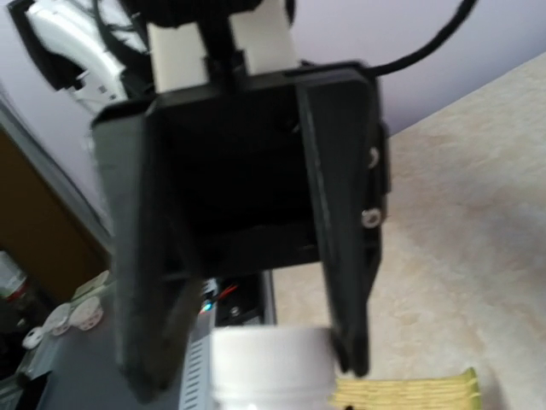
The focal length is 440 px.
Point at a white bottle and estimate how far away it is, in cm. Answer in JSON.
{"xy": [268, 367], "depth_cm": 7.3}
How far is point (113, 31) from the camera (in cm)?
31.1
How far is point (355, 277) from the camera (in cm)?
8.7
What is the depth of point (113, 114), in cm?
14.0
